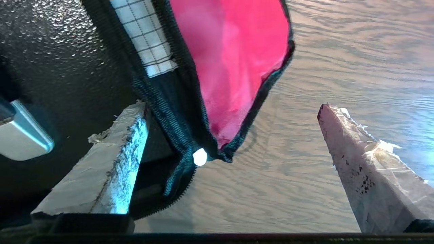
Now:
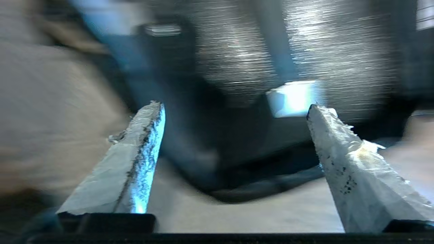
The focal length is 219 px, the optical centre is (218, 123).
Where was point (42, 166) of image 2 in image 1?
out of view
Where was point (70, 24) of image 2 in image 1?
out of view
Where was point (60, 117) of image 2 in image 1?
out of view
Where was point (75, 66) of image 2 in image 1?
out of view
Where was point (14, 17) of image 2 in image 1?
out of view
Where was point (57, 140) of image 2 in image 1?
out of view
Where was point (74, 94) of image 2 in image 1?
out of view
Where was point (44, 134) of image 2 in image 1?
out of view
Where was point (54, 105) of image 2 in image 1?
out of view
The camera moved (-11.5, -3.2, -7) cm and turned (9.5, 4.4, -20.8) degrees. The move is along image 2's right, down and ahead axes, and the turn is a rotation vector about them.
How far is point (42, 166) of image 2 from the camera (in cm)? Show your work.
Match in image 1: out of view, so can't triangulate
Depth by eye ≈ 36.3 cm
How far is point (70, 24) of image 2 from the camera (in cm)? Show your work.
Match in image 1: out of view, so can't triangulate
Depth by eye ≈ 28.3 cm
